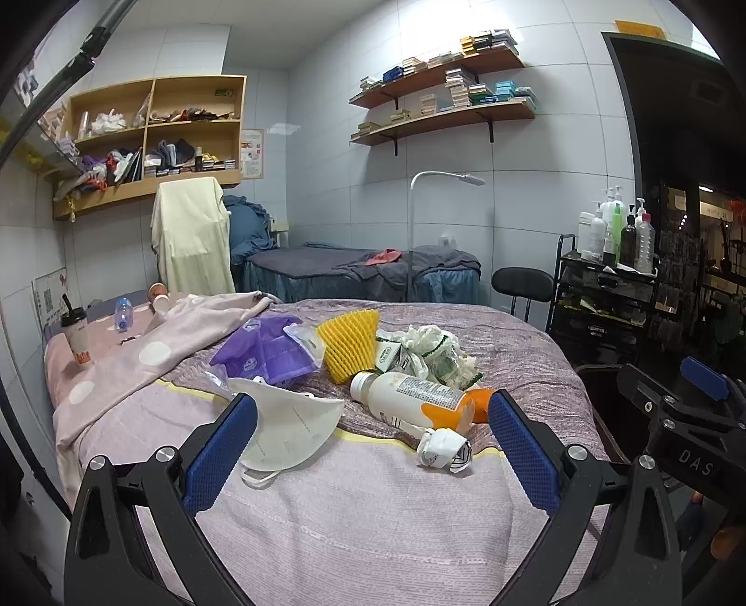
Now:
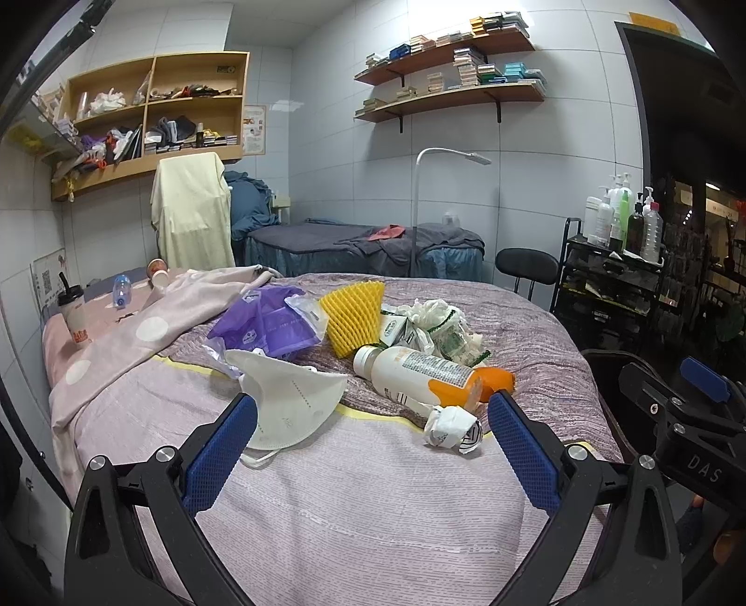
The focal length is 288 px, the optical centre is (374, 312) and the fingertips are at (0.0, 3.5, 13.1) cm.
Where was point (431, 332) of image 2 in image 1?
[426, 356]
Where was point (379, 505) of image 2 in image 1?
[374, 521]
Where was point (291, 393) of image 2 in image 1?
[290, 418]
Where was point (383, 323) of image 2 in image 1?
[379, 350]
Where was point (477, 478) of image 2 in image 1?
[467, 496]
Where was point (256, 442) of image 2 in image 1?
[258, 464]
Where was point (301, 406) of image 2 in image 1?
[300, 430]
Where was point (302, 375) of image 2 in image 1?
[301, 400]
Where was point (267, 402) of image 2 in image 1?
[268, 426]
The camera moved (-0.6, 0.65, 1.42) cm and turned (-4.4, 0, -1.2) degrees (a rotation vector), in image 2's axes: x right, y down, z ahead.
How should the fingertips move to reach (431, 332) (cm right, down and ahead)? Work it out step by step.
Same point in image 1: (426, 356)
Lens distortion: small
Corrected for the turn = (426, 356) rotated by (4.4, 0, 1.2) degrees = (425, 335)
Parallax in x = 425 - 431 = -6 px, too small to triangulate
Depth by eye: about 36.8 cm
Right of the camera = (x - centre x) * depth / focal length = (431 - 374) * 36.8 / 288 = 7.3 cm
Down from the camera = (y - centre y) * depth / focal length = (332 - 312) * 36.8 / 288 = 2.6 cm
Offset = (right, down, depth) - fingertips = (7.3, 2.6, 36.8) - (0.0, 3.5, 13.1) = (7.3, -0.9, 23.7) cm
Would the fingertips close on that exact spot? no
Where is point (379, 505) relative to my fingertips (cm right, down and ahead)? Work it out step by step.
Same point in image 1: (374, 521)
Lens distortion: too large to triangulate
Depth by eye: about 15.9 cm
Right of the camera: about 0.3 cm
Down from the camera: about 12.7 cm
Offset = (right, down, depth) - fingertips = (0.3, 12.7, 15.9) - (0.0, 3.5, 13.1) = (0.3, 9.2, 2.8) cm
Would the fingertips close on that exact spot? no
